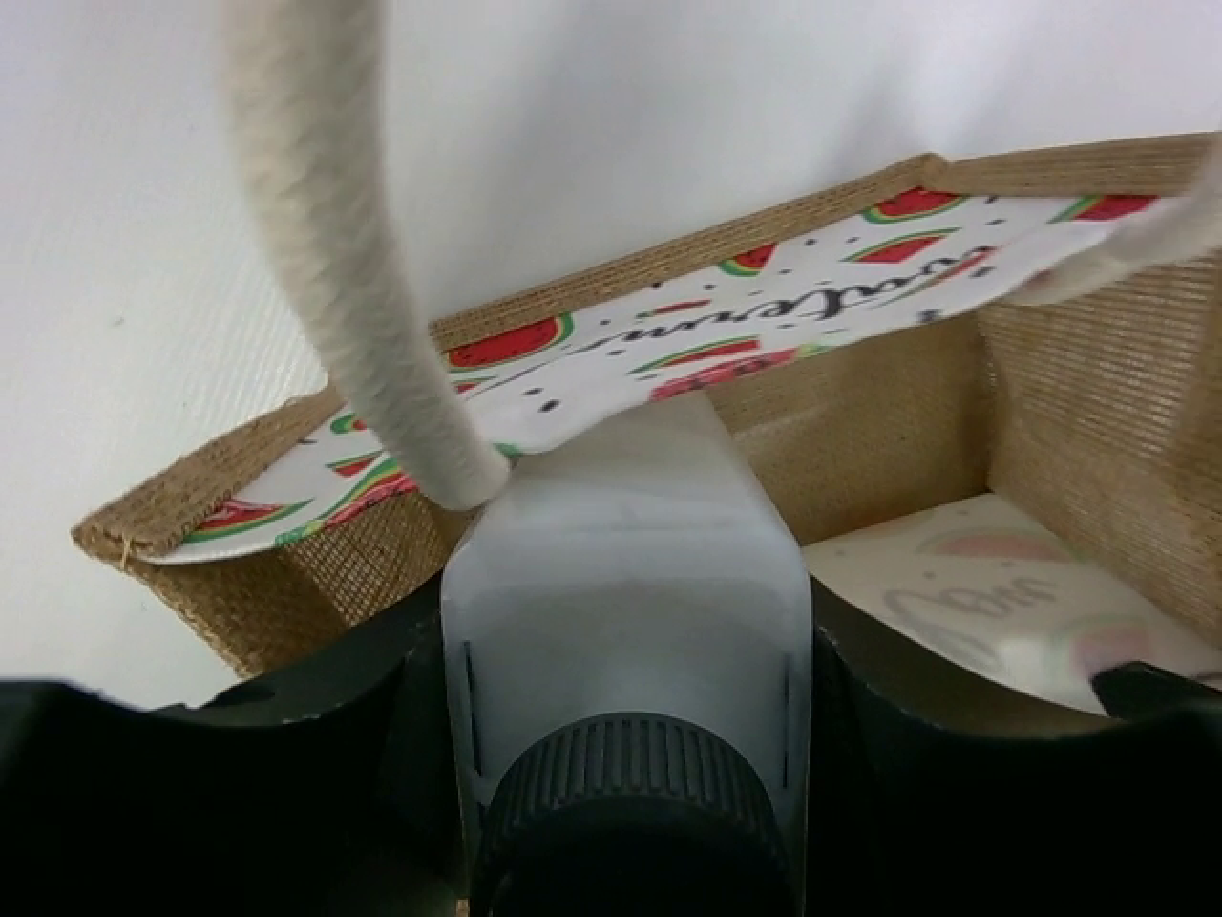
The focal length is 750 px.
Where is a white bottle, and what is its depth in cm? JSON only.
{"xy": [625, 593], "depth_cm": 9.2}
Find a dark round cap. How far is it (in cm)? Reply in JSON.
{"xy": [631, 812], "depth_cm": 7.6}
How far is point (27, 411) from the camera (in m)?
0.25
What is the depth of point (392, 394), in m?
0.08
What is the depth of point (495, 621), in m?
0.09
